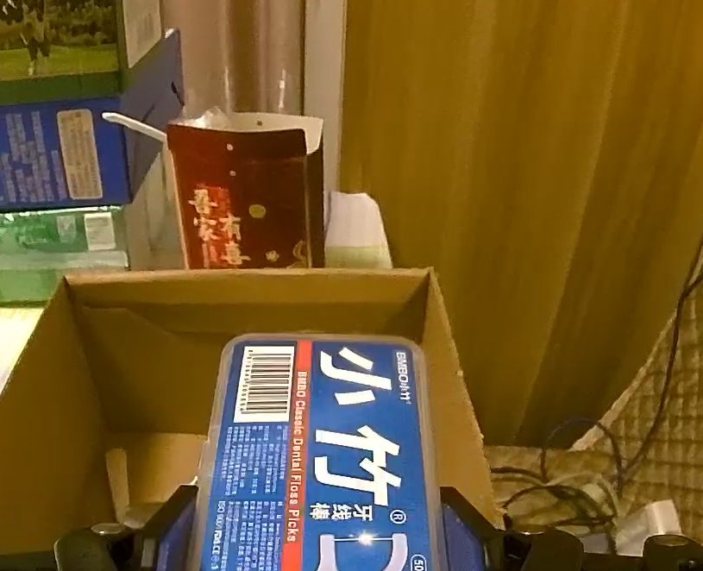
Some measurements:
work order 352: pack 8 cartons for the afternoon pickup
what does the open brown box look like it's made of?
cardboard
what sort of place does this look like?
a cluttered indoor room
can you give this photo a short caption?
dental floss picks held over an open box
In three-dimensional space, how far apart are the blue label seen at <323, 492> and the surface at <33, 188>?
39.6 centimetres
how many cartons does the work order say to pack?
8 cartons
